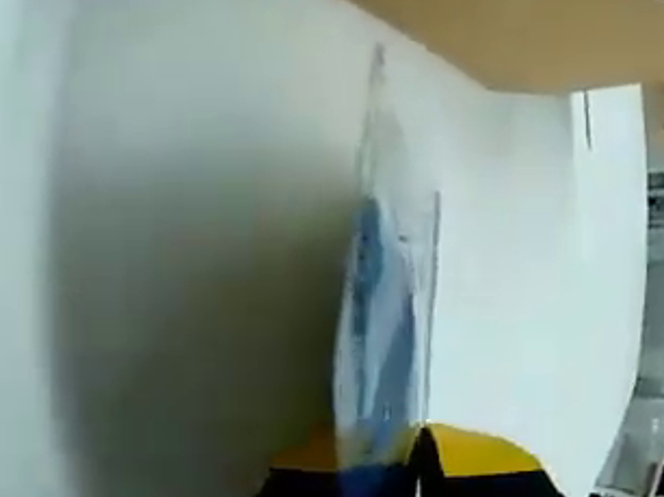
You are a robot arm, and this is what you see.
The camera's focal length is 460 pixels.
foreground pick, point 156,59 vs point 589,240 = Point 156,59
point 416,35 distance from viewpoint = 14.0 centimeters
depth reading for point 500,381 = 20.9 centimeters
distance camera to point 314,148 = 11.5 centimeters
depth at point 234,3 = 9.3 centimeters
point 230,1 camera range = 9.2 centimeters
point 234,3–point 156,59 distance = 2.5 centimeters
